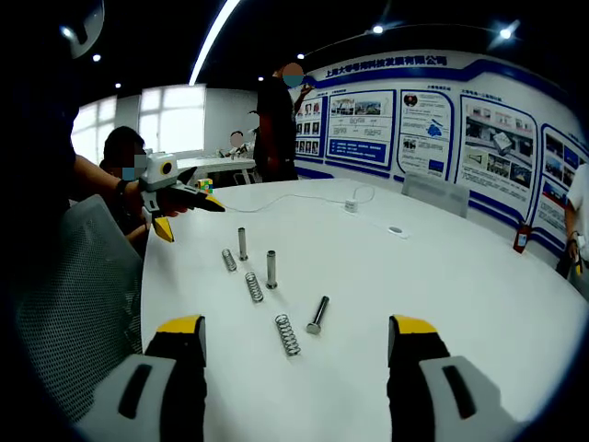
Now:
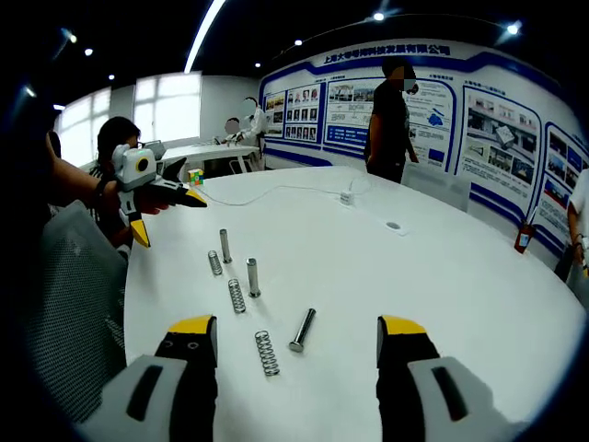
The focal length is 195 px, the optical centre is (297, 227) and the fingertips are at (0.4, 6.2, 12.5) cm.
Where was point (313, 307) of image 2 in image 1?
[326, 295]
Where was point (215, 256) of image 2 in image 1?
[229, 255]
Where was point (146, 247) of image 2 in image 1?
[169, 241]
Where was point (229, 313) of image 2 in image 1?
[247, 302]
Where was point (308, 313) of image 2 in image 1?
[323, 300]
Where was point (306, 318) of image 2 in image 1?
[320, 303]
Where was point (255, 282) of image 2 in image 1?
[273, 274]
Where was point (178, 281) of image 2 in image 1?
[195, 275]
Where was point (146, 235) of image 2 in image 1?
[170, 230]
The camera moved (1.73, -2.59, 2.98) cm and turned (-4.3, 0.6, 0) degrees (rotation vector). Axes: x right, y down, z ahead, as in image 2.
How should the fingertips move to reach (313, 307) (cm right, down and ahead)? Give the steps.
In image 1: (326, 295)
Lens distortion: small
Corrected for the turn = (326, 295) rotated by (4.3, -0.6, 0) degrees = (323, 279)
Parallax in y = 279 - 307 = -28 px
Pixels from centre = 279 - 227 = 52 px
Depth = (focal length × move down - pixels from centre × move ahead) / parallax = (195 × (-2.59) - 52 × 2.98) / (-28) = (-505.05 - 154.96) / (-28) = -660.01 / (-28) = 23.6 cm
Right of the camera ≈ 2.1 cm
Down from the camera ≈ 10.3 cm
Offset = (right, down, depth) - fingertips = (2.1, 10.3, 23.6) - (0.4, 6.2, 12.5) = (1.7, 4.1, 11.1) cm
Between the fingers? no
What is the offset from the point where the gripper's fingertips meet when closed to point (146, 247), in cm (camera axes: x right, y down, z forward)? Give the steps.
In image 1: (169, 241)
Lens distortion: too large to triangulate
Depth ≈ 20.7 cm
Right of the camera ≈ -20.7 cm
Down from the camera ≈ 2.7 cm
Offset = (right, down, depth) - fingertips = (-20.7, 2.7, 20.7) - (0.4, 6.2, 12.5) = (-21.1, -3.5, 8.2) cm
Between the fingers? no
